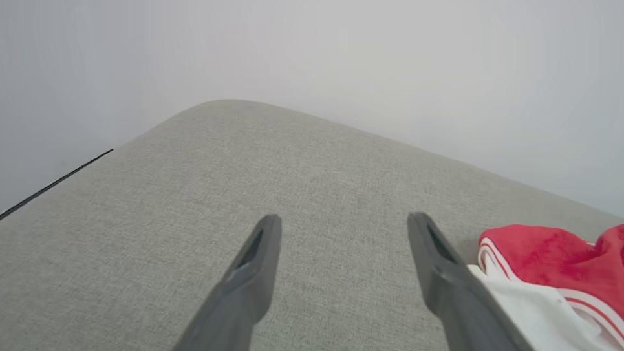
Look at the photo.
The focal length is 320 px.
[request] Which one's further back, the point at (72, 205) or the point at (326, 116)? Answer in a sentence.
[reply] I'd go with the point at (326, 116).
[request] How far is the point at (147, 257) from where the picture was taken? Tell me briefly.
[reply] Somewhere near 23.6 cm.
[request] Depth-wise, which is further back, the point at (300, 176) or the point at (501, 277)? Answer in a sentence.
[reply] It's the point at (300, 176).
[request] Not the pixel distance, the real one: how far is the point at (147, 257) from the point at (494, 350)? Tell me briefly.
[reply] Looks like 23.5 cm.
